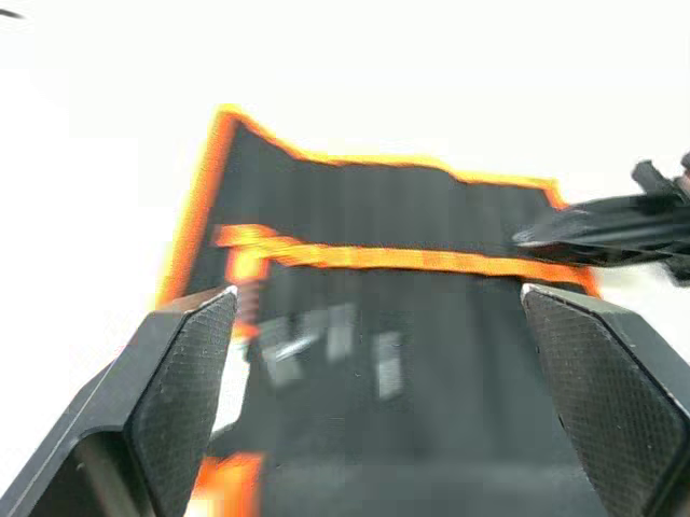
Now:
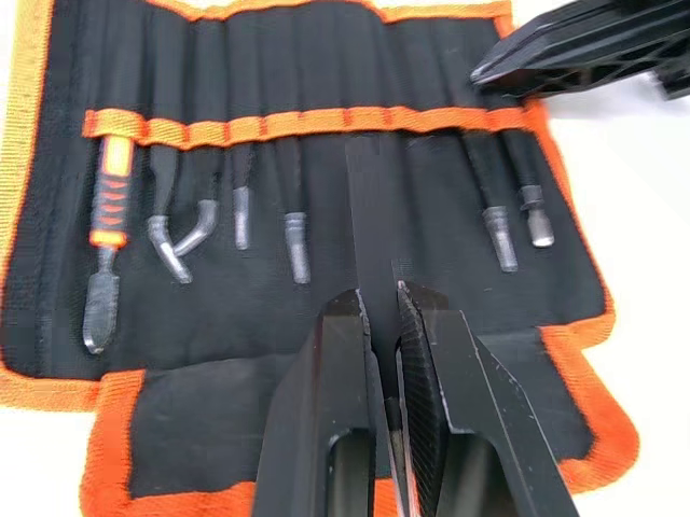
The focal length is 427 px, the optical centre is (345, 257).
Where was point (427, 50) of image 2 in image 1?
[493, 210]
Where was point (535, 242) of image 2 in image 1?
hidden
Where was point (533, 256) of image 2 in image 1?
hidden
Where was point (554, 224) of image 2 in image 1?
hidden
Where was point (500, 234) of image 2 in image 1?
hidden
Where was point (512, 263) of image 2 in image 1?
hidden
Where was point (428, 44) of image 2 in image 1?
[494, 206]
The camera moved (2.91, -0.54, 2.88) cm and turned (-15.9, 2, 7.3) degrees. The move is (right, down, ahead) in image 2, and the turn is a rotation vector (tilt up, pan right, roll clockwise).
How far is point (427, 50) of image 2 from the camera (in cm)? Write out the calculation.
In image 1: (493, 210)
Lens distortion: small
With the camera's turn undone = (493, 210) rotated by (15.9, -2, -7.3) degrees = (472, 65)
Disparity in x = 472 - 427 = 45 px
Pixels from centre = 472 - 345 = 127 px
Depth = (focal length * move right - pixels from centre * move ahead) / disparity = (427 * 2.91 - 127 * 2.88) / 45 = (1242.57 - 365.76) / 45 = 876.81 / 45 = 19.5 cm
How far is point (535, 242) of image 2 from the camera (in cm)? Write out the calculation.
In image 1: hidden, so can't triangulate
Estimated depth: about 16.4 cm
